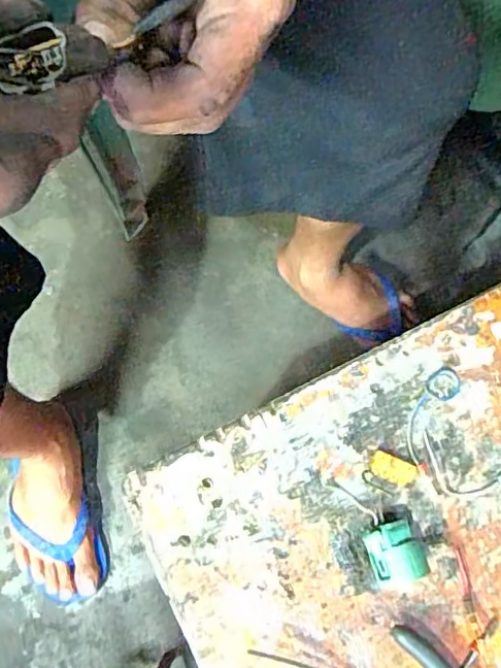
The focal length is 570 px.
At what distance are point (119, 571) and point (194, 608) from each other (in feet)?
1.67

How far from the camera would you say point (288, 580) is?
0.952 ft

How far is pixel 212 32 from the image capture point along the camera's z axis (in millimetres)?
212

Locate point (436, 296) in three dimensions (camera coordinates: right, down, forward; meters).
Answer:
(0.280, -0.056, 0.865)

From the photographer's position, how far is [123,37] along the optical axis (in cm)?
21.0

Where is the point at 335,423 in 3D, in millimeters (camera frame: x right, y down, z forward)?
(47, 49, 315)

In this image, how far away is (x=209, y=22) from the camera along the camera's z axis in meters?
0.21

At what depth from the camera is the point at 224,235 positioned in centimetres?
86.4

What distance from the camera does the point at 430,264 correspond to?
2.877 ft

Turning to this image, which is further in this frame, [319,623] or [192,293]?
[192,293]

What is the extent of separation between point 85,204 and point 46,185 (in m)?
0.07

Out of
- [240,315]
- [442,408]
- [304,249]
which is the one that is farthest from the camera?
[240,315]

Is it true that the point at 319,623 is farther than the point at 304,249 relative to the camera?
No

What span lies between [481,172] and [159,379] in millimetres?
592

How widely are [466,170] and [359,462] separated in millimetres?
732

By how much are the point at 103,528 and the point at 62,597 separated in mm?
94

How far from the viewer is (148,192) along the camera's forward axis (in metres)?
0.85

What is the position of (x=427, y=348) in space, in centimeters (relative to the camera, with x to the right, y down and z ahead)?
(10.1, 0.9, 32.8)

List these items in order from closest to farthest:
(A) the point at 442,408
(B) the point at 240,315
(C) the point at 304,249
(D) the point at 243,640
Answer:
(D) the point at 243,640 < (A) the point at 442,408 < (C) the point at 304,249 < (B) the point at 240,315

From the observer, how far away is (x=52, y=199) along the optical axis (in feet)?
2.90

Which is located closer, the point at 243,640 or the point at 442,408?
the point at 243,640

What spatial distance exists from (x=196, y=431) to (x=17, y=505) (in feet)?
0.80

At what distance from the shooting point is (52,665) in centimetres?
70.9
